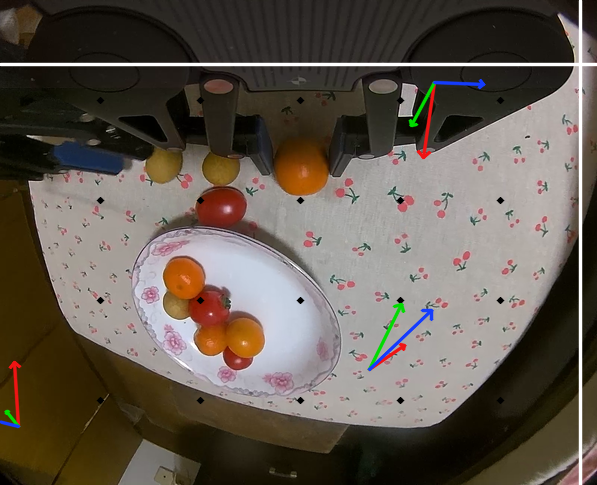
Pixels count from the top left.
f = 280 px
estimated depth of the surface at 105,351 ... 32 inches.
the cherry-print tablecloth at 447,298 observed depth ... 8 inches.
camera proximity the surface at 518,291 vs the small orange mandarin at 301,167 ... The small orange mandarin at 301,167.
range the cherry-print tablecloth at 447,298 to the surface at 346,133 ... 7 inches.
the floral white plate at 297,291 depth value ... 8 inches.
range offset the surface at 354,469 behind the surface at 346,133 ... 23 inches.
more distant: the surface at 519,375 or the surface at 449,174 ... The surface at 519,375.
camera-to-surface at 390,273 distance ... 8 inches.
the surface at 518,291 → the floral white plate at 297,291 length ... 8 inches.
